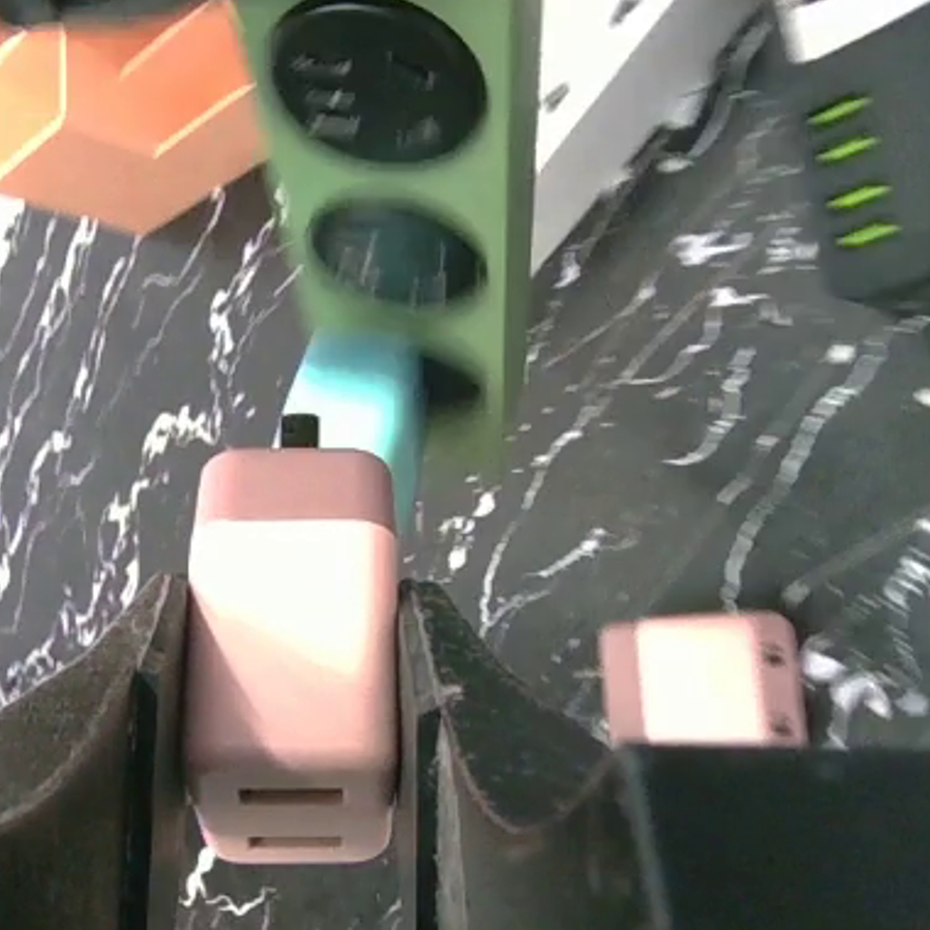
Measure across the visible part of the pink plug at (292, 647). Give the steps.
True size ≈ 5.2 cm
Edge pixels: (292, 449), (292, 862)
Size in the image = 862 - 449 = 413 px
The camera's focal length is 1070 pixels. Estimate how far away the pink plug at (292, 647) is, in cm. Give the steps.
Distance = focal length · true size / size in the image = 1070 · 5.2 / 413 = 13.5 cm
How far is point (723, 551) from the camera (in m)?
0.305
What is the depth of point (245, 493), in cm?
13.8
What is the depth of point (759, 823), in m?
0.034
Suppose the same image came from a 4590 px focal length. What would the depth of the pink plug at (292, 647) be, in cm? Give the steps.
Distance = focal length · true size / size in the image = 4590 · 5.2 / 413 = 57.8 cm
